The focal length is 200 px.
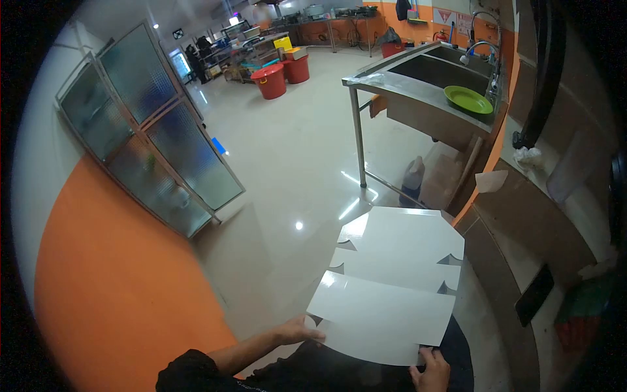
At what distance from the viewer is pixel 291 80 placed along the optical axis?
8.852 feet

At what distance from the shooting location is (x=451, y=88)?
0.575 metres

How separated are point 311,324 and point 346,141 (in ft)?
6.125

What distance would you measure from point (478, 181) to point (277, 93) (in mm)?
2772

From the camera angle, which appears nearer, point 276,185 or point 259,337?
point 259,337

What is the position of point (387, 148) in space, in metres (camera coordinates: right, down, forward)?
(0.635, -0.459, 1.708)

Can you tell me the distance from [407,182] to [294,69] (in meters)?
2.434

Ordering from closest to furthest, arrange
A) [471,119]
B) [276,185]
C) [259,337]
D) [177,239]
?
1. [259,337]
2. [471,119]
3. [177,239]
4. [276,185]

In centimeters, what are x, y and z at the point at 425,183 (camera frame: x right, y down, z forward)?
(62.4, -8.8, 104.0)

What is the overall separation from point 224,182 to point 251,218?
14.29 inches

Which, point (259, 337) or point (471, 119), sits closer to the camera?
point (259, 337)

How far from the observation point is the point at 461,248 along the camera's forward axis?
1.070 feet

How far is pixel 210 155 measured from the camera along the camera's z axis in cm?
120.5

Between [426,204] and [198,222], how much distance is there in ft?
5.394

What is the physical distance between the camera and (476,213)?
1.217 ft

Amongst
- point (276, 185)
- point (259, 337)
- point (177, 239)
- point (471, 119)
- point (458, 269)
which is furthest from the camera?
point (276, 185)

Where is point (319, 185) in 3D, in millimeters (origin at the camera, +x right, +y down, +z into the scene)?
(12, -122, 1760)

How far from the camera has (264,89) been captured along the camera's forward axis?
2.484 m

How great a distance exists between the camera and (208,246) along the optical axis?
136.1cm

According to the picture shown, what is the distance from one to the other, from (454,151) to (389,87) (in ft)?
3.835

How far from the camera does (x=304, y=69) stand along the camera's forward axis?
2591 mm

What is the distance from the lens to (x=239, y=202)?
1.599 metres
